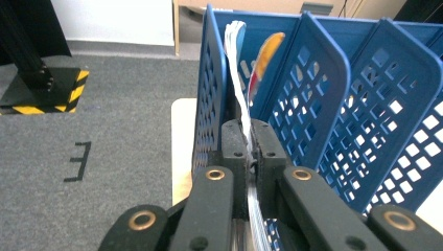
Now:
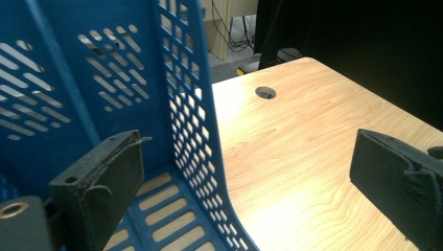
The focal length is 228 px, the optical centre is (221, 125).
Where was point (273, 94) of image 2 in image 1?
hidden
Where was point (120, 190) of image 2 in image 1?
on the gripper
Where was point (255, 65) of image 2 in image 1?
hidden
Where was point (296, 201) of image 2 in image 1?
hidden
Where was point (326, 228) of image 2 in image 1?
out of view
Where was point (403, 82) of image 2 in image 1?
out of view
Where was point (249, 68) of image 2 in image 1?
hidden
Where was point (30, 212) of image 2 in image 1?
on the gripper
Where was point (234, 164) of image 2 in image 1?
hidden
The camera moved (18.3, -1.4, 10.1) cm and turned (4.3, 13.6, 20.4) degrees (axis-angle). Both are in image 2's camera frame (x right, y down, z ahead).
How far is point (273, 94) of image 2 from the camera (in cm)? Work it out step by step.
Match in image 1: hidden, so can't triangulate
Depth ≈ 52.3 cm
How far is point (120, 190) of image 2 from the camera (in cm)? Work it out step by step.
Match in image 1: it moves with the camera, so can't triangulate
Depth ≈ 7.7 cm
